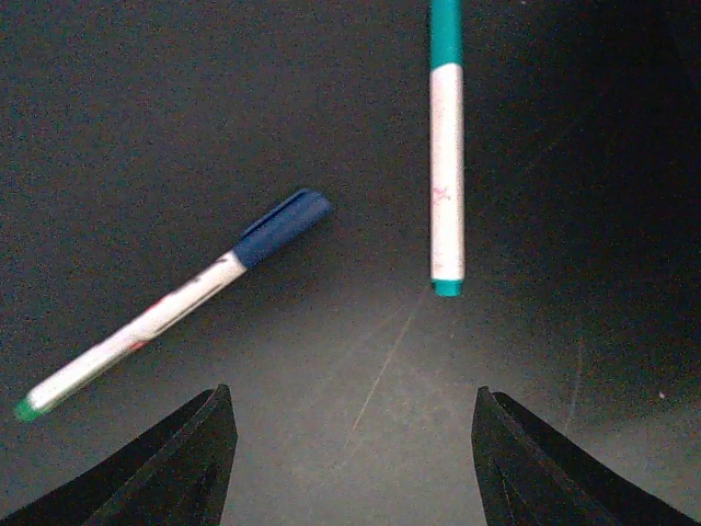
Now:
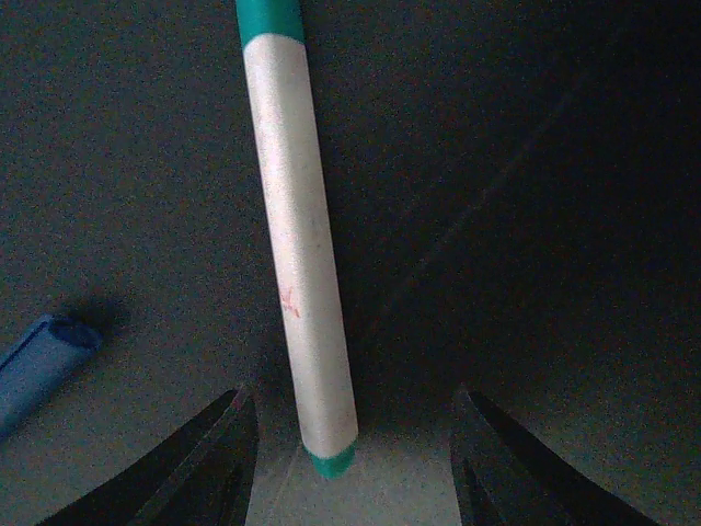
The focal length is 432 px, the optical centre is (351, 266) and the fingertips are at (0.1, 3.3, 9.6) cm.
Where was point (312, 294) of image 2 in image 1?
[459, 189]
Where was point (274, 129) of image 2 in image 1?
[451, 107]
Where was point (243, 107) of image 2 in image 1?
[415, 92]
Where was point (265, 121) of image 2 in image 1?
[446, 102]
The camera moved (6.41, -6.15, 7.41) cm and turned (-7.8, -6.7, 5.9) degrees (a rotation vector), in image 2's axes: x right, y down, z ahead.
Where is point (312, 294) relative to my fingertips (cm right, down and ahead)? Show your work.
Same point in image 1: (459, 189)
Lens distortion: small
Corrected for the turn = (459, 189) rotated by (7.8, 6.7, -5.9) degrees = (507, 108)
Disparity in x = 507 − 312 = 195 px
Pixels from centre = 507 − 351 = 156 px
Depth = (focal length × move right − pixels from centre × move ahead) ÷ disparity = (432 × 6.41 − 156 × 7.41) ÷ 195 = (2769.12 − 1155.96) ÷ 195 = 1613.16 ÷ 195 = 8.3 cm
Right of the camera = (x − centre x) × depth ÷ focal length = (312 − 351) × 8.3 ÷ 432 = -0.7 cm
Down from the camera = (y − centre y) × depth ÷ focal length = (294 − 266) × 8.3 ÷ 432 = 0.5 cm
Offset = (right, down, depth) − fingertips = (-0.7, 0.5, 8.3) − (0.1, 3.3, 9.6) = (-0.8, -2.8, -1.3) cm
Between the fingers? no
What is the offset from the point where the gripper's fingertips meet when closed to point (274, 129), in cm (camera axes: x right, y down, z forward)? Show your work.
Same point in image 1: (451, 107)
Lens distortion: small
Corrected for the turn = (451, 107) rotated by (7.8, 6.7, -5.9) degrees = (492, 16)
Disparity in x = 492 − 274 = 218 px
Pixels from centre = 492 − 351 = 141 px
Depth = (focal length × move right − pixels from centre × move ahead) ÷ disparity = (432 × 6.41 − 141 × 7.41) ÷ 218 = (2769.12 − 1044.81) ÷ 218 = 1724.31 ÷ 218 = 7.9 cm
Right of the camera = (x − centre x) × depth ÷ focal length = (274 − 351) × 7.9 ÷ 432 = -1.4 cm
Down from the camera = (y − centre y) × depth ÷ focal length = (129 − 266) × 7.9 ÷ 432 = -2.5 cm
Offset = (right, down, depth) − fingertips = (-1.4, -2.5, 7.9) − (0.1, 3.3, 9.6) = (-1.5, -5.8, -1.7) cm
Between the fingers? no
